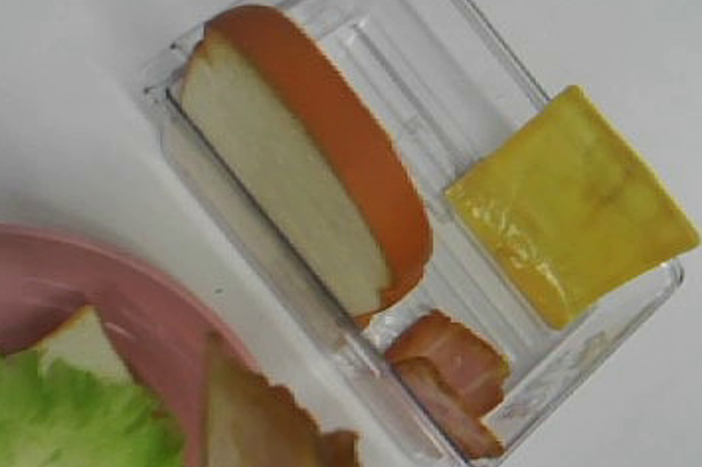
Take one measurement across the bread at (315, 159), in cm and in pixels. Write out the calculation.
Physical size ~ 9.6 cm
Opposite edges: (208, 25), (415, 284)
Size in pixels = sqrt((415 - 208)**2 + (284 - 25)**2) = 332 px
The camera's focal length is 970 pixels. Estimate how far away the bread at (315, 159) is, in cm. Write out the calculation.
Depth = focal length * physical size / size in pixels = 970 * 9.6 / 332 = 28.0 cm
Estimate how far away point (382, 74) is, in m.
0.435
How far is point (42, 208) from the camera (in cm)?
37.5
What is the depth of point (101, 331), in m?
0.350
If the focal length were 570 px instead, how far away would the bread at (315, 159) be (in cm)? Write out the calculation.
Depth = focal length * physical size / size in pixels = 570 * 9.6 / 332 = 16.5 cm
